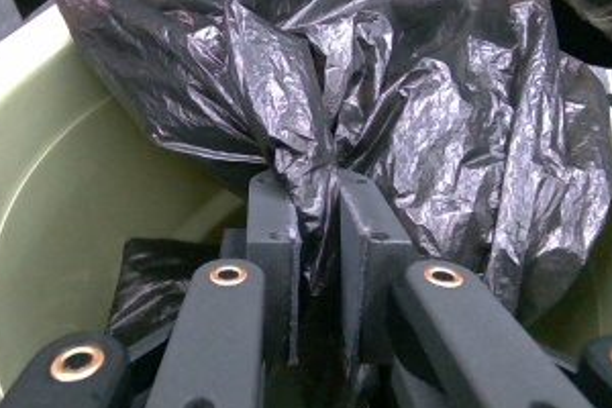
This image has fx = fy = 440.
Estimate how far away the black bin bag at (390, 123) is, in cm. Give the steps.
Physical size: about 14.6 cm
Endpoints: (132, 115), (609, 131)
Size in pixels = sqrt((609 - 132)^2 + (131 - 115)^2) = 477 px
Distance = focal length * physical size / size in pixels = 440 * 14.6 / 477 = 13.5 cm
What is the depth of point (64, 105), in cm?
17.3
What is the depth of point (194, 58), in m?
0.123
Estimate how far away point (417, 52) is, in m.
0.149
